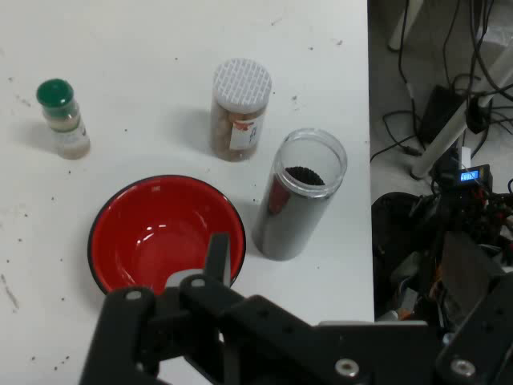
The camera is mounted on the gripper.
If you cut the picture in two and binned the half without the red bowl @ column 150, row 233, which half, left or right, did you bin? right
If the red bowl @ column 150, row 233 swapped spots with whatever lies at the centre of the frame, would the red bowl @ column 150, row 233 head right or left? right
